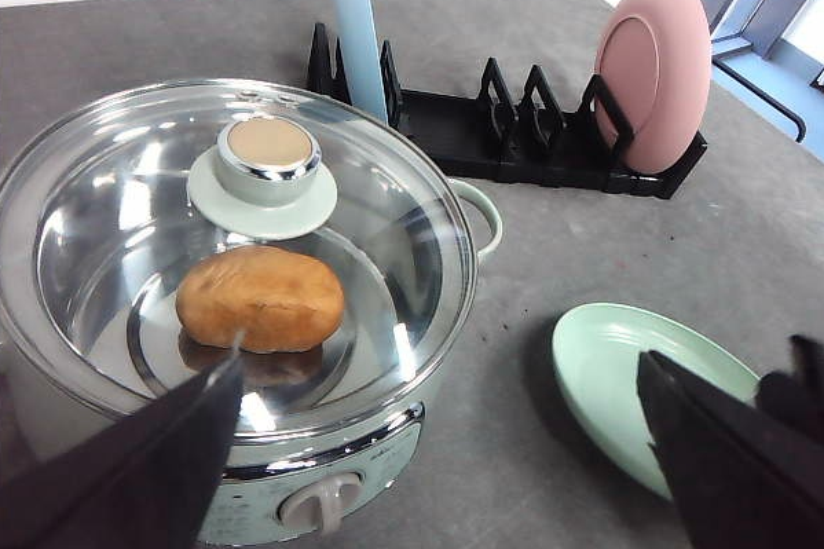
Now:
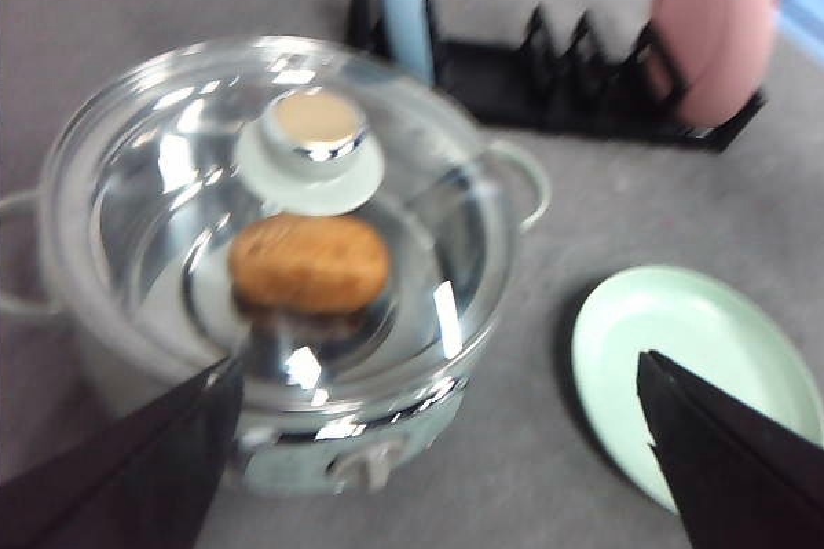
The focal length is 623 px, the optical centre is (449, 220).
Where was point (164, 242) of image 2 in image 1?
[112, 286]
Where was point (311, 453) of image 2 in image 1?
[261, 489]
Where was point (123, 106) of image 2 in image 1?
[76, 140]
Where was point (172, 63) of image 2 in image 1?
[128, 100]
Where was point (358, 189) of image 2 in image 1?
[314, 211]
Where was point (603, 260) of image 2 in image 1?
[560, 302]
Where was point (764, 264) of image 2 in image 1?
[716, 303]
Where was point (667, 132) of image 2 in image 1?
[617, 179]
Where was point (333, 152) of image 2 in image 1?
[288, 173]
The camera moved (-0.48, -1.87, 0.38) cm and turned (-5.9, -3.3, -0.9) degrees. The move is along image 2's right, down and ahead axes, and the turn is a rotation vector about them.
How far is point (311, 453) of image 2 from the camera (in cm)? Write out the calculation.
Match in image 1: (261, 489)
Lens distortion: small
With the camera's turn undone = (261, 489) rotated by (5.9, 3.3, 0.9) degrees = (302, 410)
Disparity in y = 410 - 453 = -43 px
Pixels from centre = 410 - 220 = 190 px
Depth = (focal length · move down - pixels from centre · move ahead) / disparity = (623 · (-1.87) - 190 · 0.38) / (-43) = (-1165.01 - 72.2) / (-43) = -1237.21 / (-43) = 28.8 cm
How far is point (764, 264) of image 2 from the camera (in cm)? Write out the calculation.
Match in image 1: (716, 303)
Lens distortion: small
With the camera's turn undone = (716, 303) rotated by (5.9, 3.3, 0.9) degrees = (756, 244)
Disparity in y = 244 - 264 = -20 px
Pixels from centre = 244 - 220 = 24 px
Depth = (focal length · move down - pixels from centre · move ahead) / disparity = (623 · (-1.87) - 24 · 0.38) / (-20) = (-1165.01 - 9.12) / (-20) = -1174.13 / (-20) = 58.7 cm
